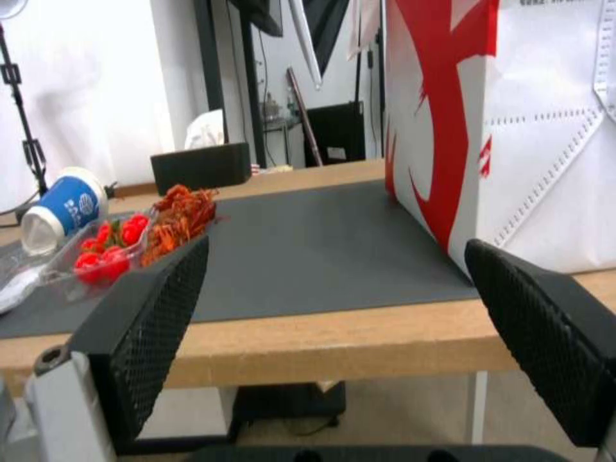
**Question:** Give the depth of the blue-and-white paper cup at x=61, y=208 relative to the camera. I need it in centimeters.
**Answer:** 49.1 cm

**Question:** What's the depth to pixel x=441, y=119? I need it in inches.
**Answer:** 10.7 in

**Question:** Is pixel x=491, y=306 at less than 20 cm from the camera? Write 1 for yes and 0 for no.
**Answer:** 1

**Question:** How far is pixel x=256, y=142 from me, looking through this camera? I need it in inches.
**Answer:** 58.3 in

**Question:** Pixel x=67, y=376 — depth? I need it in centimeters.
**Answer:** 6.2 cm

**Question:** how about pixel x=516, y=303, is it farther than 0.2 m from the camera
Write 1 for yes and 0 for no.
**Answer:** 0

